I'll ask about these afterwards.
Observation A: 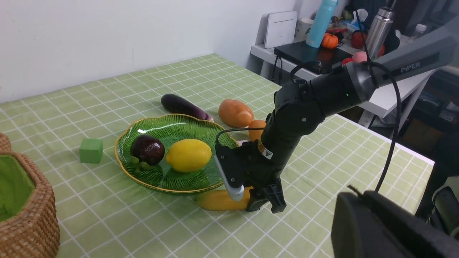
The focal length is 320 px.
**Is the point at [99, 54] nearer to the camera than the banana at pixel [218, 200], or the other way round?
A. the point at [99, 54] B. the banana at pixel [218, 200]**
B

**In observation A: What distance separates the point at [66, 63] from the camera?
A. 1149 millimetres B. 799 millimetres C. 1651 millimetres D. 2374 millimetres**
B

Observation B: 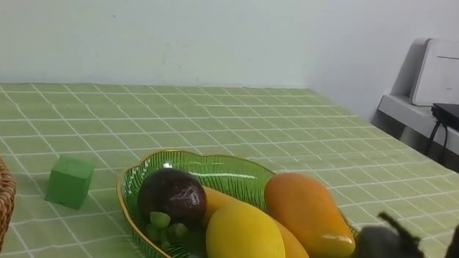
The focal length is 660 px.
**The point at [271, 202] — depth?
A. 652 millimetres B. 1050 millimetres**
A

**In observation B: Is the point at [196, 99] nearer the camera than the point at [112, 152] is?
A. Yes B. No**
B

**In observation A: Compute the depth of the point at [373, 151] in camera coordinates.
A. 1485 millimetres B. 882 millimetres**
B

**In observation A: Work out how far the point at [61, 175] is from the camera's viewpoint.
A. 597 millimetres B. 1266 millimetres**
A

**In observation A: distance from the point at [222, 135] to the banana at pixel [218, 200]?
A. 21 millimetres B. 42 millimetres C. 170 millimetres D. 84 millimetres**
C

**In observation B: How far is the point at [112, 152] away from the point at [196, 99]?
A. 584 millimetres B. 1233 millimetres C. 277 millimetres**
C

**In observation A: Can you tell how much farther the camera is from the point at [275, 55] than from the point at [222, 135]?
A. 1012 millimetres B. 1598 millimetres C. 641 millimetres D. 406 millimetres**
C

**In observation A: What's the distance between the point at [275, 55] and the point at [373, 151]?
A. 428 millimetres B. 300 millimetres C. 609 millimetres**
C

